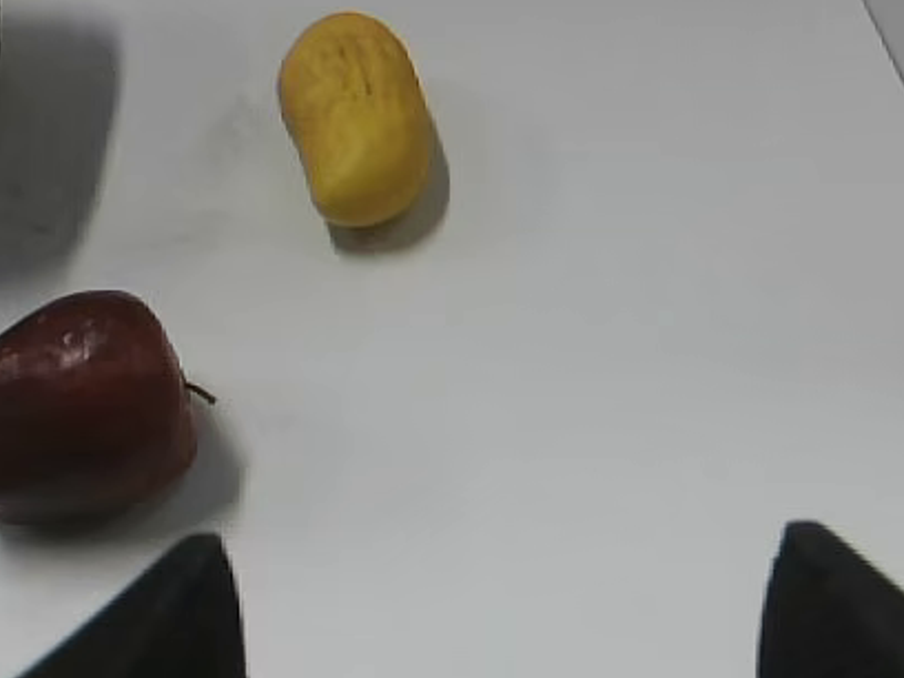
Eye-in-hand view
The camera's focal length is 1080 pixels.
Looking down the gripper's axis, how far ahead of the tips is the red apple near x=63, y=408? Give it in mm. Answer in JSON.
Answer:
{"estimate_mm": 223}
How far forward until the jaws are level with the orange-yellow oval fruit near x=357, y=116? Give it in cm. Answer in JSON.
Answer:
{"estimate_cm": 38.0}
